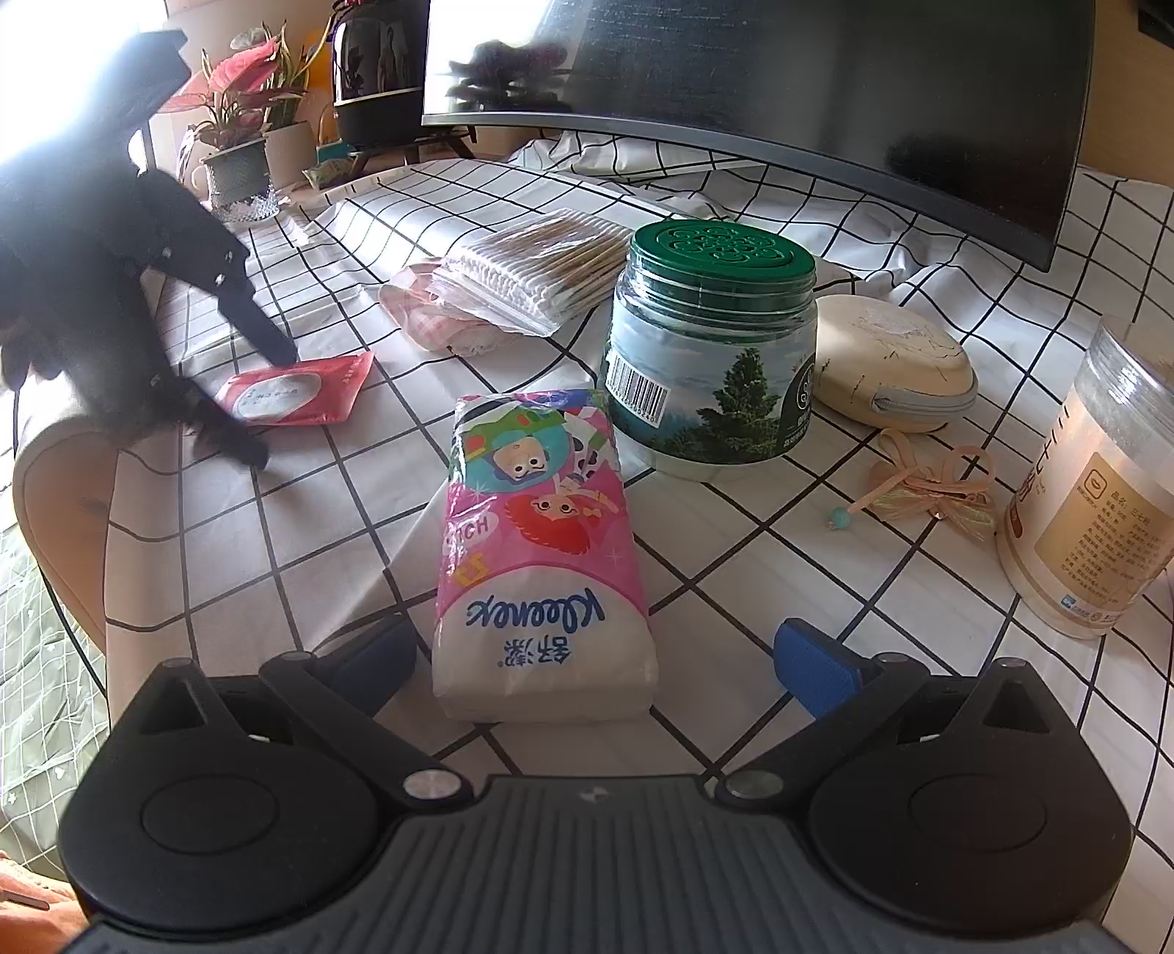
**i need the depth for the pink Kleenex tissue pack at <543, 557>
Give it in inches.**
around 5.4 in

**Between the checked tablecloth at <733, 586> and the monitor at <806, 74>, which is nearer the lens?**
the checked tablecloth

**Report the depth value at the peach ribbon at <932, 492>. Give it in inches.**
around 7.3 in

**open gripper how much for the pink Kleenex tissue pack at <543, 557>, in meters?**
around 0.052 m

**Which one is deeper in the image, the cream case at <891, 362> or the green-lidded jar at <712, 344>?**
the cream case

